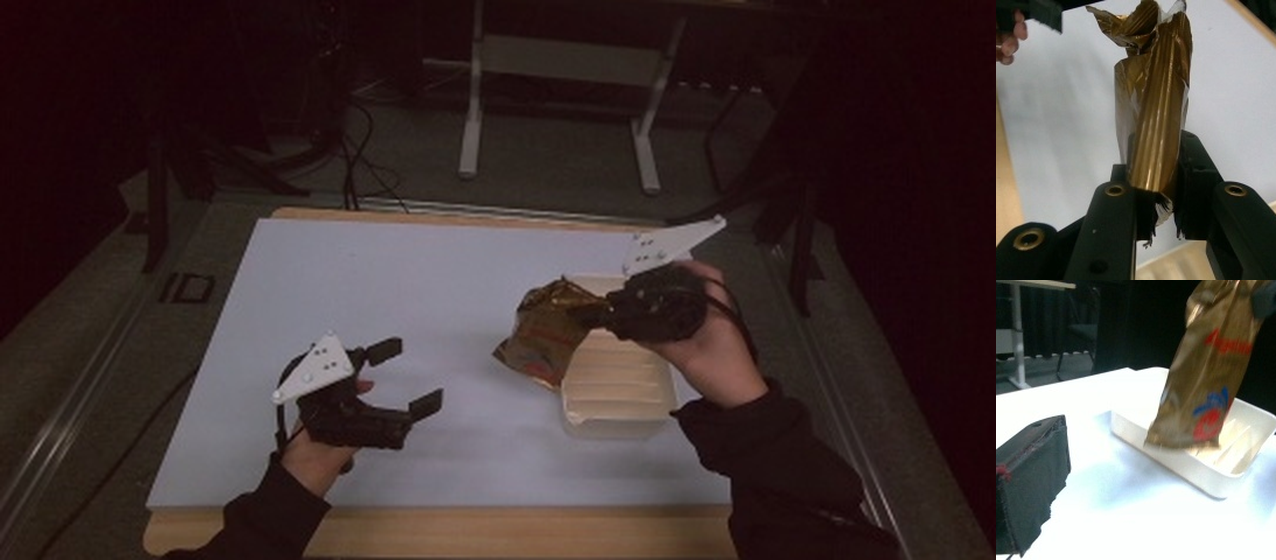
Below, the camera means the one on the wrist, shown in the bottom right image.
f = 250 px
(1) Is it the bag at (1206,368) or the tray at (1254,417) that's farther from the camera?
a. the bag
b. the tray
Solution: b.
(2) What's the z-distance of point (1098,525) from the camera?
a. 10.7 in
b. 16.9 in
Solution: a.
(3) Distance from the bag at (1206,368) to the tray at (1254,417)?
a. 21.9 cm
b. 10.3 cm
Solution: a.
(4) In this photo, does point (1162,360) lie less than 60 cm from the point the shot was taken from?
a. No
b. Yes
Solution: a.
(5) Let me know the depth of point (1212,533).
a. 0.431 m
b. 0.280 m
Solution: b.
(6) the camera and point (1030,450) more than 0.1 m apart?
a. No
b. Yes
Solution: a.
